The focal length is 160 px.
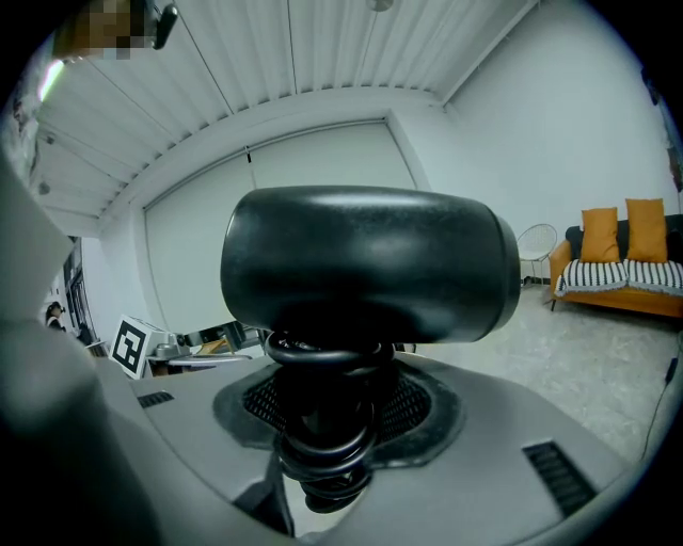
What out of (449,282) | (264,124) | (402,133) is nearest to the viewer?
(449,282)

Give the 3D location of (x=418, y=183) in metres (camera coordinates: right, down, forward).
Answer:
(0.929, -0.968, 1.649)

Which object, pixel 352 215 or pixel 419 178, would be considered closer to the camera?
pixel 352 215

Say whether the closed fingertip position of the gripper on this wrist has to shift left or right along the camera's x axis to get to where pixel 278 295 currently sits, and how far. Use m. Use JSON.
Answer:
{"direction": "left", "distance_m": 0.020}

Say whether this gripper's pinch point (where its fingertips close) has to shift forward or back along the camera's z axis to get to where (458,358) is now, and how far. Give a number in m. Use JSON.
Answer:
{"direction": "forward", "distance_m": 0.906}

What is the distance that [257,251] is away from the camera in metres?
0.066

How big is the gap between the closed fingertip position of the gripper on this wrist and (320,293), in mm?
57

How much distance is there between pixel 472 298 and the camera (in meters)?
0.061

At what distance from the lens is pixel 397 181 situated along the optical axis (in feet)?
5.504

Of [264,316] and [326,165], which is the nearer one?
[264,316]

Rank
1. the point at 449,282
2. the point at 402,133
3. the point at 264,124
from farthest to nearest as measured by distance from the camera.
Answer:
the point at 402,133 > the point at 264,124 > the point at 449,282

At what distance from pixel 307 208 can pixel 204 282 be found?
2.026m

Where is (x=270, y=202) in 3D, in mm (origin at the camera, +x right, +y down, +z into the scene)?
(-33, -31, 71)

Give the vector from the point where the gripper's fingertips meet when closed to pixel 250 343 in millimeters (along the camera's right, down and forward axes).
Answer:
(-1022, 841, 1532)

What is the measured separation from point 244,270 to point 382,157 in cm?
213.1

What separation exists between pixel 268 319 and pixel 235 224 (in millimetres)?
50

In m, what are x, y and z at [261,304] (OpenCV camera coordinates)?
(-0.036, 0.018, 0.071)

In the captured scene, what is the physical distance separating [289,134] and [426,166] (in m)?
1.600

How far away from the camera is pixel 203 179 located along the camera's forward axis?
1.451 metres

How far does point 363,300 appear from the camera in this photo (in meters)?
0.069

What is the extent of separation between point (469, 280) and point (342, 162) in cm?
193.9

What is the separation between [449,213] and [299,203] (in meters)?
0.071

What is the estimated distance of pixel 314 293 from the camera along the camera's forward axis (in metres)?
0.068

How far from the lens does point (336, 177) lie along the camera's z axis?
1605mm

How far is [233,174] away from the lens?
4.902ft

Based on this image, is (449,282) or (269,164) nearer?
(449,282)

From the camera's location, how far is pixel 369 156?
164.4cm
